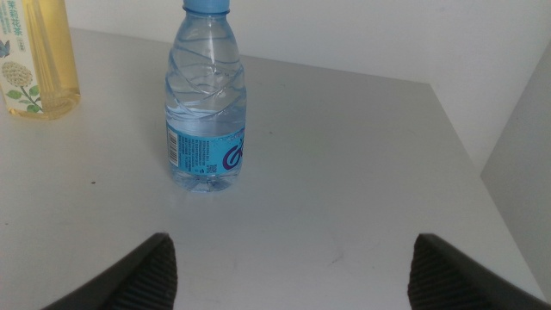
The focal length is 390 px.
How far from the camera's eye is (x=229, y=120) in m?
0.31

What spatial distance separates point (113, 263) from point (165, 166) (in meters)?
0.12

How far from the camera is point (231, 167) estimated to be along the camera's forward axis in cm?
34.0

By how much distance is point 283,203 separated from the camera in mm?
349

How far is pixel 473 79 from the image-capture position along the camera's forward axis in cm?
63.2

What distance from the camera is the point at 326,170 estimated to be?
0.40 m

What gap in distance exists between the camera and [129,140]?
1.310 feet

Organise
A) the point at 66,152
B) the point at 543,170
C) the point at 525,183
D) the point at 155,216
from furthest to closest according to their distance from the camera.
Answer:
the point at 525,183 > the point at 543,170 > the point at 66,152 > the point at 155,216

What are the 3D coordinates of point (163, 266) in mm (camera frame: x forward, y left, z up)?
(106, 29, -30)

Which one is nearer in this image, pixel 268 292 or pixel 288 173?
pixel 268 292

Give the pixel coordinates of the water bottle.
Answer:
(205, 95)

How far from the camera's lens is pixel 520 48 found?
596 mm

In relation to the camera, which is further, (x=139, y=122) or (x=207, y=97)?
(x=139, y=122)

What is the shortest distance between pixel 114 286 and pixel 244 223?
23.9 centimetres

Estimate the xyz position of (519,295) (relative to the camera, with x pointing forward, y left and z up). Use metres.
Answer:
(0.080, -0.051, -0.029)

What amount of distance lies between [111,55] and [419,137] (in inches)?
17.59

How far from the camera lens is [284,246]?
1.001ft

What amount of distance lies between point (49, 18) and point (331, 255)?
333 millimetres
